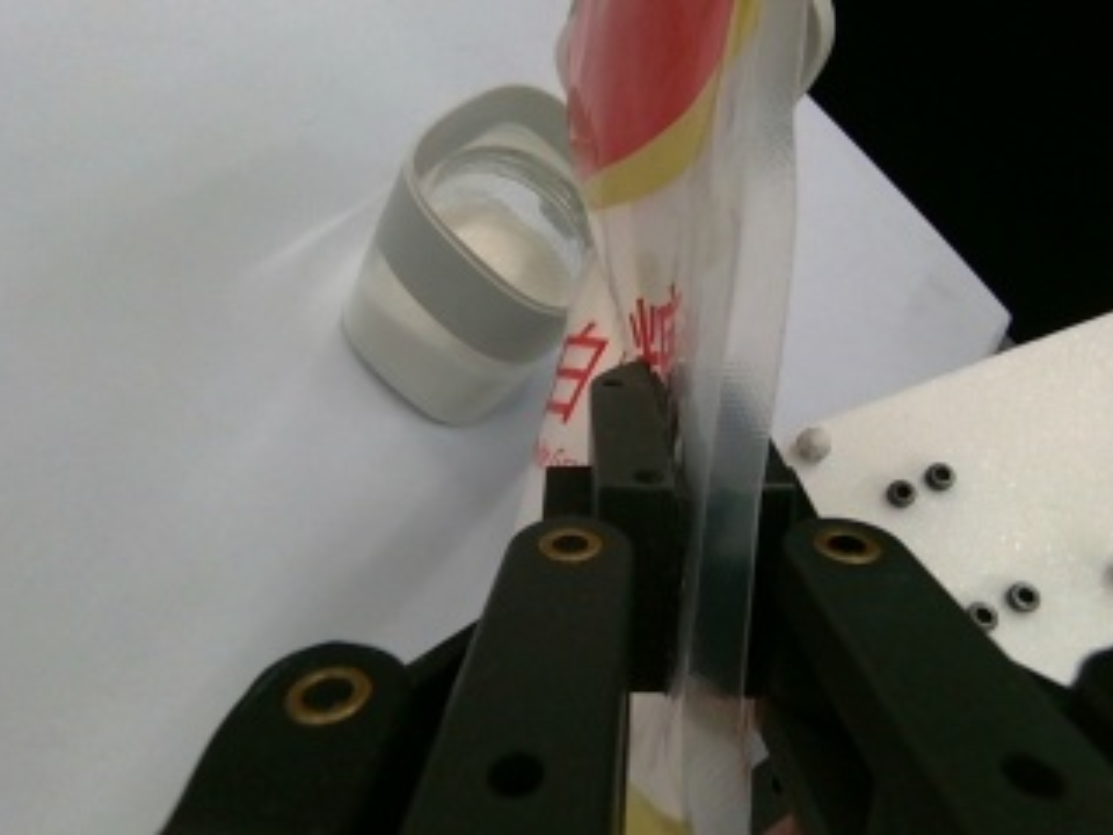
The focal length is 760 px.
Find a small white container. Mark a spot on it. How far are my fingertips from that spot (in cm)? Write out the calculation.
Where the fingertips would meet: pixel (653, 460), depth: about 11.2 cm
Small white container: pixel (474, 276), depth: about 21.6 cm
Ahead = object depth - fingertip depth = 21.6 - 11.2 = 10.4 cm
Right of the fingertips: about -4.1 cm
Down from the fingertips: about -4.6 cm
Distance = sqrt(ahead^2 + right^2 + down^2) = sqrt(10.4^2 + (-4.1)^2 + (-4.6)^2) = 12.1 cm
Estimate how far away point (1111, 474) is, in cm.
11.5
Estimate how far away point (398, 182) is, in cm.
21.8
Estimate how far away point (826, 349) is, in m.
0.41
